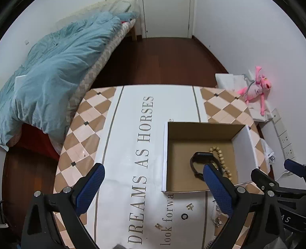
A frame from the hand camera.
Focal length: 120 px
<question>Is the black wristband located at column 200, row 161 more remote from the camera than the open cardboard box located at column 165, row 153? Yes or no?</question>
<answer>yes</answer>
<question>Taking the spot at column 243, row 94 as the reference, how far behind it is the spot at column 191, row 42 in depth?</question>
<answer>approx. 42.6 in</answer>
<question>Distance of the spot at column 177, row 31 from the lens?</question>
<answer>approx. 68.6 in</answer>
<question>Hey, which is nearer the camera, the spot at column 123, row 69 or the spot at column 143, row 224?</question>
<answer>the spot at column 143, row 224</answer>
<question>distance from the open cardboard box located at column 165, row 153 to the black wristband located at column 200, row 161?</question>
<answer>approx. 4.1 in</answer>
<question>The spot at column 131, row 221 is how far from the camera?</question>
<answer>approx. 7.1 in</answer>
